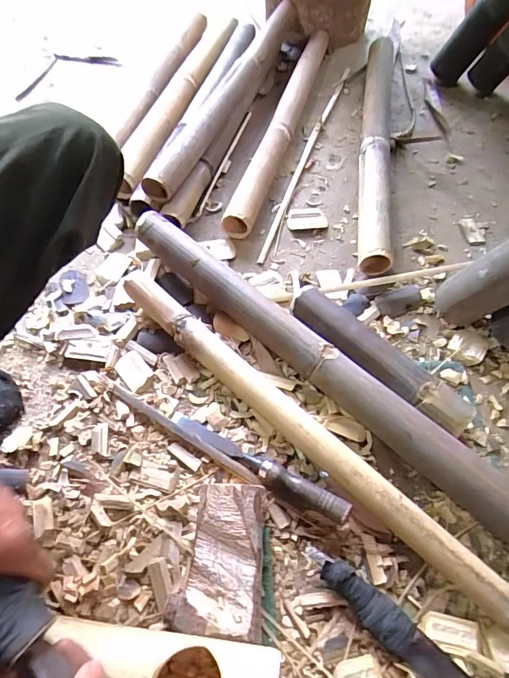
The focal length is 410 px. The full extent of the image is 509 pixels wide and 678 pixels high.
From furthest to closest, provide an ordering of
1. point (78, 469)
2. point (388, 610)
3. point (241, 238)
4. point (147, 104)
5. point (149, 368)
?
point (147, 104) > point (241, 238) > point (149, 368) > point (78, 469) > point (388, 610)

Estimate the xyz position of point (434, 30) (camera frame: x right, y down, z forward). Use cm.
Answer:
(43.9, -75.0, 100.1)

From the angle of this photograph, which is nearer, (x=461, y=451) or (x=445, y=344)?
(x=461, y=451)

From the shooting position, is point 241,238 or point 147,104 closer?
point 241,238

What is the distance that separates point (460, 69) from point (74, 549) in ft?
3.575

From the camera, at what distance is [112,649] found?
34.7 centimetres

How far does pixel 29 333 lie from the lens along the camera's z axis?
597 mm

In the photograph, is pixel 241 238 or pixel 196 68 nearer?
pixel 241 238

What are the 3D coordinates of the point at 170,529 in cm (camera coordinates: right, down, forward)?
(-9.5, 21.7, 46.9)

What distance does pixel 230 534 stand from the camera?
419mm

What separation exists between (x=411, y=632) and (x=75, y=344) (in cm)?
52.6

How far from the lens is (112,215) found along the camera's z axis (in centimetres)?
70.5

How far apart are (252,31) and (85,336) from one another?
83.0cm

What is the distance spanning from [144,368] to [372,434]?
31.4cm

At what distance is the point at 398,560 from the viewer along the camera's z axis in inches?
17.68

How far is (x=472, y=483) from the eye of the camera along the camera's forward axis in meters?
0.433

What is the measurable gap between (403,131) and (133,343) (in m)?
0.649

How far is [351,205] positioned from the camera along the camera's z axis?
726mm

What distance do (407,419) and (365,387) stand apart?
58mm

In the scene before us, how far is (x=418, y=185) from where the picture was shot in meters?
0.742

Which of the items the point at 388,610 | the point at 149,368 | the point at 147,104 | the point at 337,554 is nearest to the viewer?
the point at 388,610

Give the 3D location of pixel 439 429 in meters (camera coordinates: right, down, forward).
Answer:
(0.208, 0.102, 0.465)

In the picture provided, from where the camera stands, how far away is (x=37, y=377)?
57.3cm
